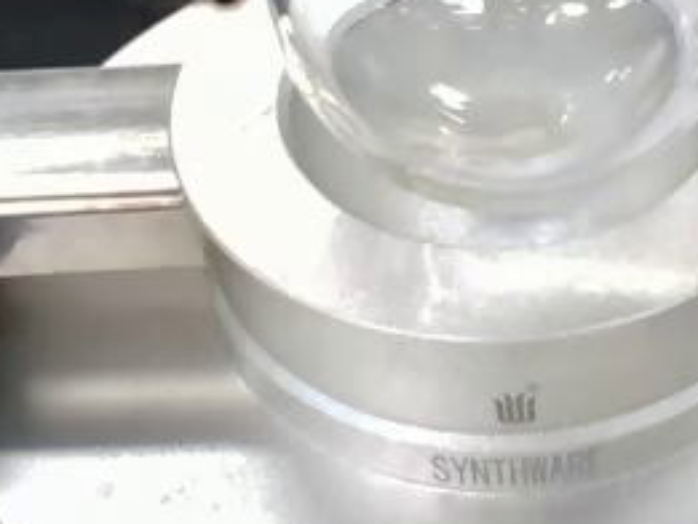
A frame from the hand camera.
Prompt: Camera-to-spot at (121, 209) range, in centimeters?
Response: 19.2 centimetres

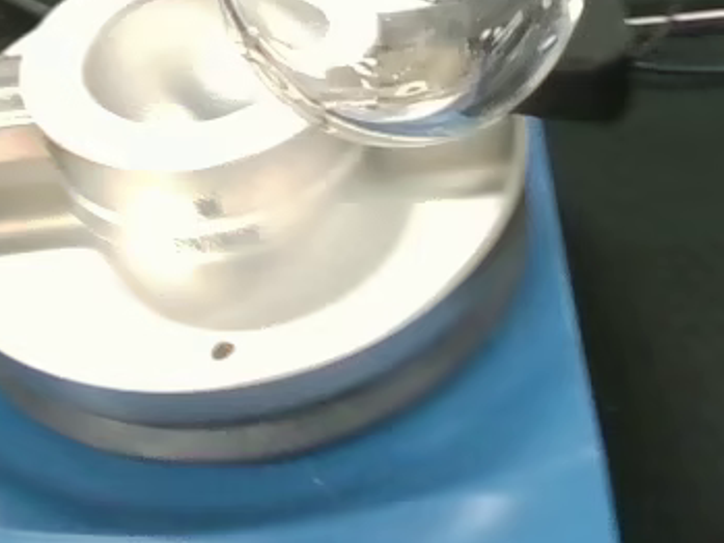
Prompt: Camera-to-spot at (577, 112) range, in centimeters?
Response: 27.2 centimetres

